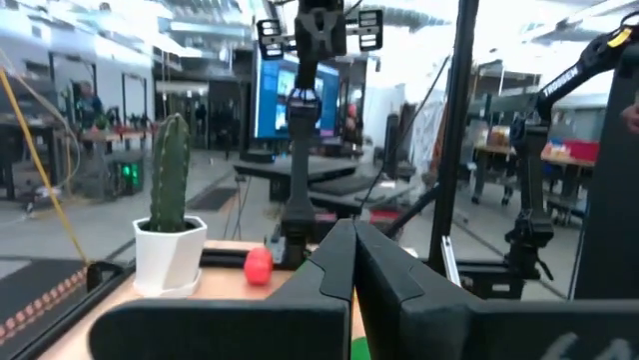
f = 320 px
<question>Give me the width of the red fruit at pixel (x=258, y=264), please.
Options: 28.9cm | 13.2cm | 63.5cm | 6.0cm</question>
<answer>6.0cm</answer>
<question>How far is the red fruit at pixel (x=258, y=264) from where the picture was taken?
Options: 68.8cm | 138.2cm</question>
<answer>68.8cm</answer>
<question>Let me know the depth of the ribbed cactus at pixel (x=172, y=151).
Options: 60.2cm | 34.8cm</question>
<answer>60.2cm</answer>
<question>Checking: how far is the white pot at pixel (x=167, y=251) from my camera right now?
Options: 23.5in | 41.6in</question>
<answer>23.5in</answer>
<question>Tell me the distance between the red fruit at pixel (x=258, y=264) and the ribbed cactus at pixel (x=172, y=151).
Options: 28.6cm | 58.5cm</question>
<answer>28.6cm</answer>
